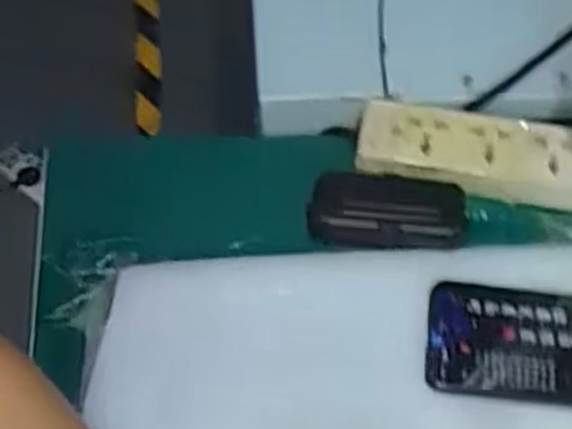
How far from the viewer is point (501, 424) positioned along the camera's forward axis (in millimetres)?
512

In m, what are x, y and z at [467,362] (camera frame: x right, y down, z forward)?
(0.115, 0.094, 0.525)

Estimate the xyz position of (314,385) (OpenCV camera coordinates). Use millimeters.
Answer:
(19, 111, 535)

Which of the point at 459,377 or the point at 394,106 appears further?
the point at 394,106

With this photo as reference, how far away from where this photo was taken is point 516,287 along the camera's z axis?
1.805ft

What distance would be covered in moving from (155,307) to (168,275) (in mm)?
23

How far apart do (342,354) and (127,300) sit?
147 mm

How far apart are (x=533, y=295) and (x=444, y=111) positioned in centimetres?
15.1

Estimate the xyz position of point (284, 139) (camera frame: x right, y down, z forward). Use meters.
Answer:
(-0.001, -0.057, 0.633)

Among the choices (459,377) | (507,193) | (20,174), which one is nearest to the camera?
(459,377)

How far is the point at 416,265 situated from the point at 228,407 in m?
0.155

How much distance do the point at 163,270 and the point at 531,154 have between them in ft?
0.885

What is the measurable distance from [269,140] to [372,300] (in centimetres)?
15.7

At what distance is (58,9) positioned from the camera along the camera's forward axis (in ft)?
6.269

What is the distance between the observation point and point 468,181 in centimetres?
58.9

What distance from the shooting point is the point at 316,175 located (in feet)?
1.975

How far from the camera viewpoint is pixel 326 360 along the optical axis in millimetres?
538

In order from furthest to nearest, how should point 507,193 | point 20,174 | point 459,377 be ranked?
point 20,174 → point 507,193 → point 459,377

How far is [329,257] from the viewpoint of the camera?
1.860ft

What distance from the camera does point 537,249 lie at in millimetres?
563

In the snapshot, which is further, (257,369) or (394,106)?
(394,106)

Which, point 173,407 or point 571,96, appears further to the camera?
point 571,96

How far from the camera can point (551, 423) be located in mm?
509
